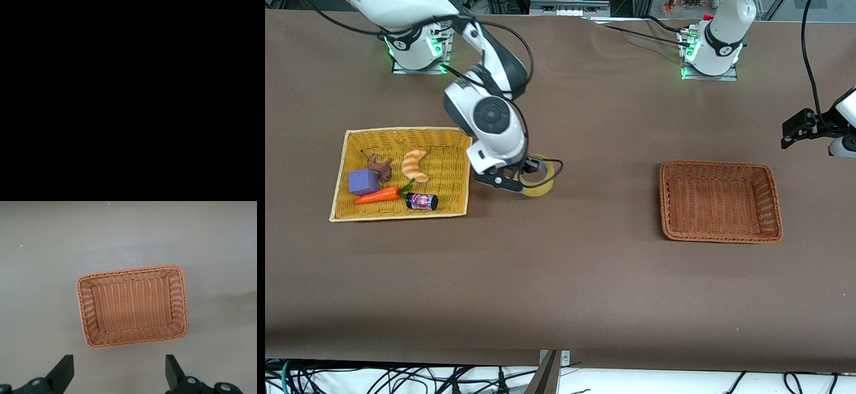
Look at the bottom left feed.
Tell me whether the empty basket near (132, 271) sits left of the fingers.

nope

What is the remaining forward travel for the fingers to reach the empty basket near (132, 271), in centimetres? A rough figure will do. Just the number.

32

